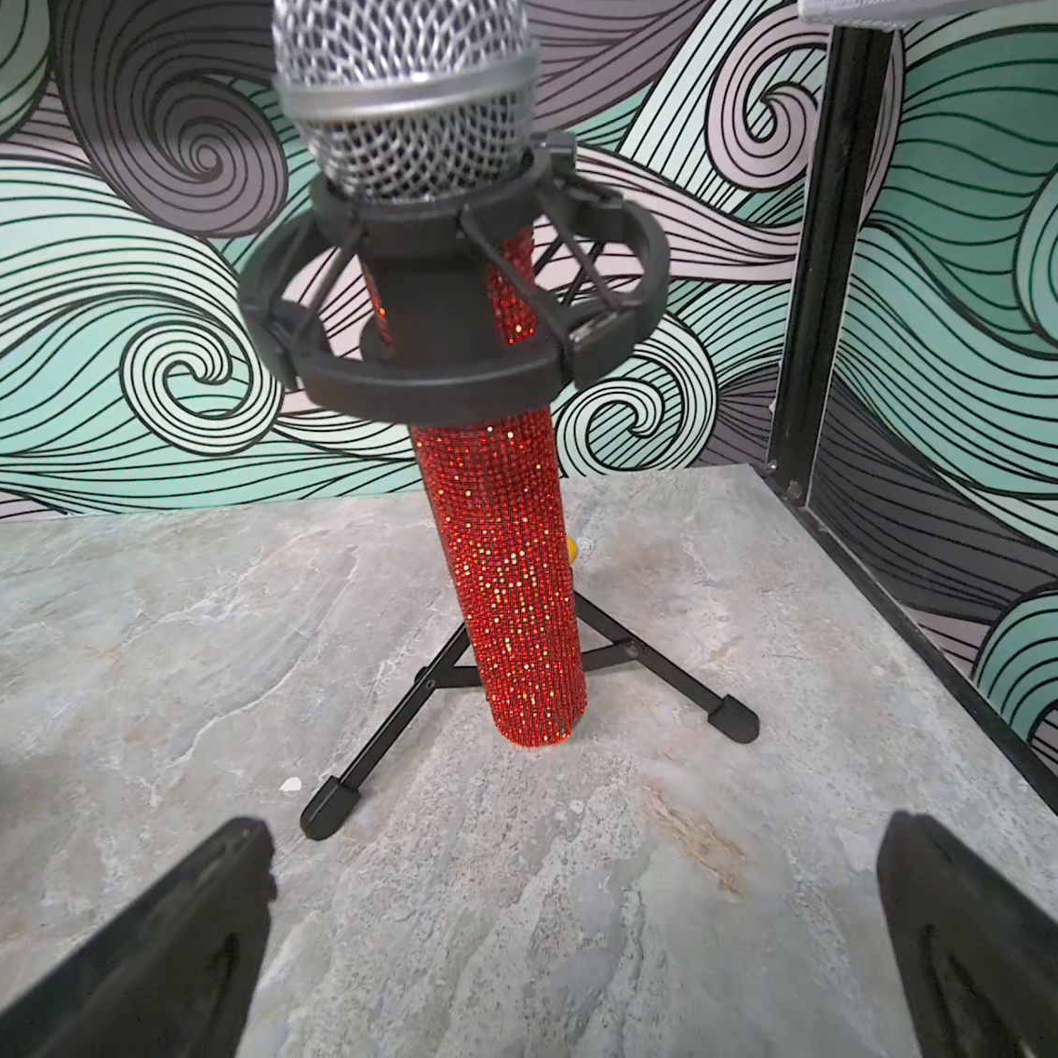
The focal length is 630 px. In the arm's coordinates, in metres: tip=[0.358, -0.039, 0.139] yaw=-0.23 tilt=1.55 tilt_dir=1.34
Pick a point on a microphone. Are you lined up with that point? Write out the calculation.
Microphone: pixel (509, 569)
Where the gripper would land if lowered straight down: below the image
Gap right in the image ~ -0.020 m
Gap up in the image ~ 0.122 m
Image right, in the arm's axes = (cos(yaw), sin(yaw)) = (cos(-0.23), sin(-0.23)) = (0.974, -0.228)
Image up, in the arm's axes = (-sin(yaw), cos(yaw)) = (0.228, 0.974)
Move = gap right * image right + gap up * image up = -0.020 * (0.974, -0.228) + 0.122 * (0.228, 0.974) = (0.008, 0.123) m
Goal = tip + move = (0.358, -0.039) + (0.008, 0.123) = (0.366, 0.084) m
Distance to move = sqrt(0.008**2 + 0.123**2) = 0.123 m
Lined up (within 0.02 m)? 0.123 >= 0.02, so no
